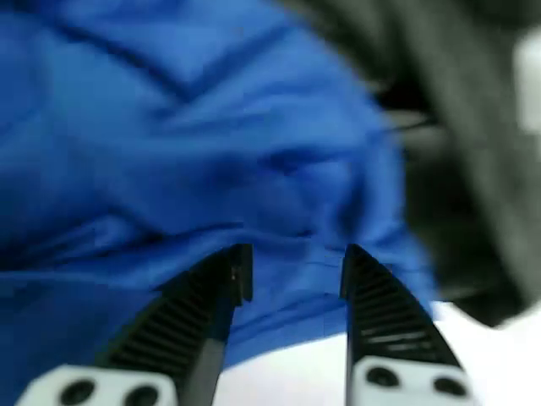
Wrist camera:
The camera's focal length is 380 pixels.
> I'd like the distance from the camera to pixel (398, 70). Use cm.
approx. 12.8 cm
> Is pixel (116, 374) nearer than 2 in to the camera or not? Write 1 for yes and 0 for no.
0
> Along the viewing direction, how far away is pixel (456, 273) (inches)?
approx. 6.0 in
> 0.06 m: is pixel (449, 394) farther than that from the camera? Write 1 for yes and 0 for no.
1
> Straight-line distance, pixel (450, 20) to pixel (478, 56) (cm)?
approx. 1.5 cm
